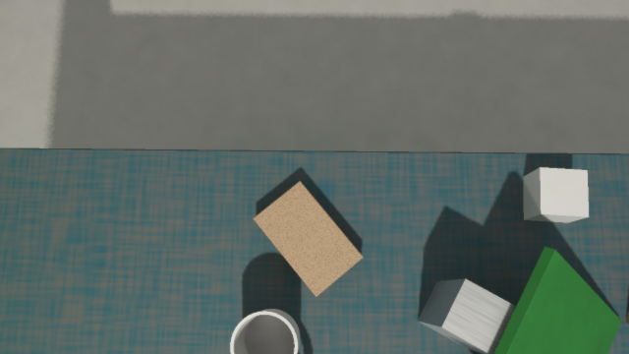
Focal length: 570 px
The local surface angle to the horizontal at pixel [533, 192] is 90 degrees.
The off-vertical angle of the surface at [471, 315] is 90 degrees.
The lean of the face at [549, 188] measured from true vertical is 90 degrees.
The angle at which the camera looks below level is 79 degrees.
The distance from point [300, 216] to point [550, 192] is 27.8 centimeters.
